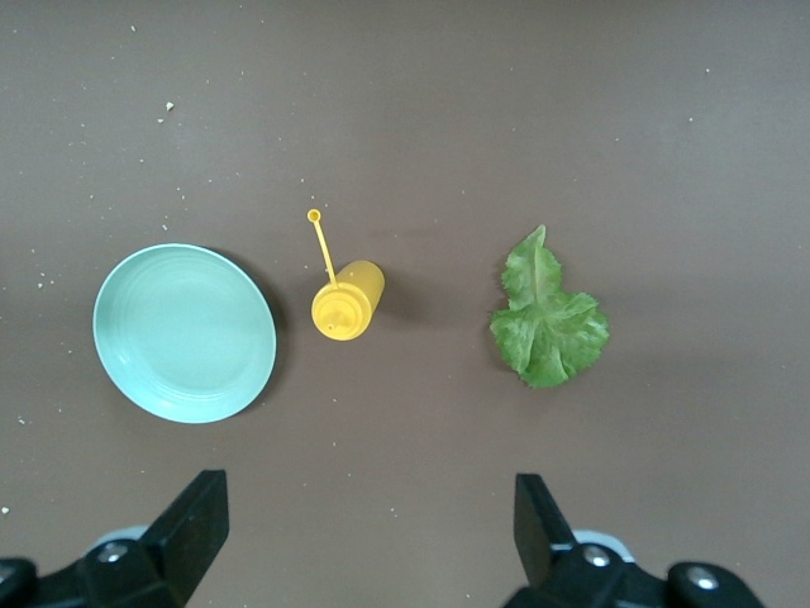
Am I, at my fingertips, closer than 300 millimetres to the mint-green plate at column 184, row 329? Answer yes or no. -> No
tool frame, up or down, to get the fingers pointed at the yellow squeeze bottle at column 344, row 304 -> Up
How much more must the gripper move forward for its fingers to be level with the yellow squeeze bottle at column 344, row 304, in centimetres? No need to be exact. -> Roughly 22 centimetres
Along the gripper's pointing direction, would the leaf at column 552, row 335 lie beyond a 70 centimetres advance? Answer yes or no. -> No
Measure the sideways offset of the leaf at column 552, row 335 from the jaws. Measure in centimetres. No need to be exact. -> Right 17 centimetres
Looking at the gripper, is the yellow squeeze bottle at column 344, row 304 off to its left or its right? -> Left
